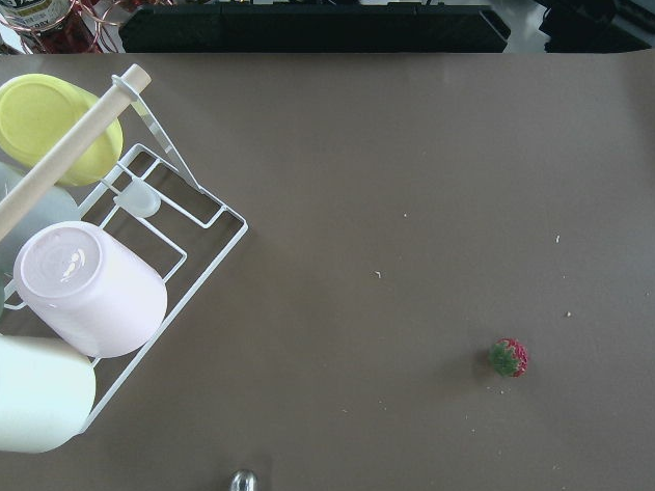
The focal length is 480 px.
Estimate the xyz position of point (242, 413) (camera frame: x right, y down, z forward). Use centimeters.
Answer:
(-7.2, 14.3, 40.9)

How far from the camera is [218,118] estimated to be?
1.560 ft

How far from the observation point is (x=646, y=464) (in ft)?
1.353

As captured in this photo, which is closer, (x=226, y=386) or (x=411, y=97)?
(x=226, y=386)

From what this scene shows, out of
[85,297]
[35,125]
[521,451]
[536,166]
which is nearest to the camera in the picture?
[85,297]

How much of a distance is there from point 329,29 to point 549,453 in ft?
1.432

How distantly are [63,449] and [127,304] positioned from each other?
0.190 meters

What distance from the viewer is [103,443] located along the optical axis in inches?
15.70

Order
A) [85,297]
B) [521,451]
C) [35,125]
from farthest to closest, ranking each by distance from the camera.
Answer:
1. [521,451]
2. [35,125]
3. [85,297]

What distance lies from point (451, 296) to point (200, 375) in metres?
0.233

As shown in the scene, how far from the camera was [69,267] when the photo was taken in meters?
0.273

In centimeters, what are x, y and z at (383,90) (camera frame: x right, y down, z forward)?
(5.7, -15.7, 49.1)

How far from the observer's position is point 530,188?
18.55 inches

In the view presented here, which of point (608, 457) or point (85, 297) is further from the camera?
point (608, 457)

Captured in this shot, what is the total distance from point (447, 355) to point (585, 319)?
134mm

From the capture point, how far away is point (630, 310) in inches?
17.53

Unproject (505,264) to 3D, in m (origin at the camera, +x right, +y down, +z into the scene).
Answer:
(0.166, 0.017, 0.451)

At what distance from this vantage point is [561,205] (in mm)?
468

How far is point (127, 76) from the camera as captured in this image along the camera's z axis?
11.38 inches

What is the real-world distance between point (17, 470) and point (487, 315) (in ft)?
1.376

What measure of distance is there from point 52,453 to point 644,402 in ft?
1.672

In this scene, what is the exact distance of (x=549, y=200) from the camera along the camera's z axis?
46.9cm

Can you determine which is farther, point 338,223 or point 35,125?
point 338,223
